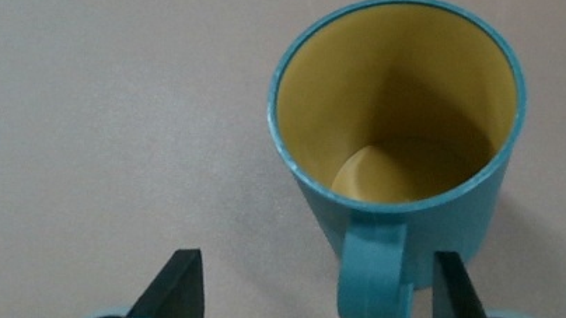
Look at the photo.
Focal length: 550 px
- In the tool frame, what's the up-or-down component of the offset to the cup from the tool axis?
- In the tool frame, the up-or-down offset from the tool line to the cup is 2.0 in up.
- Along the approach vector, what's the offset from the TCP to the cup?
- The gripper's remaining advance to be level with the cup is 3.3 in.
- Determine the left-right offset of the cup from the fingertips.
- The side offset from the fingertips to the cup works out to 1.2 in right.
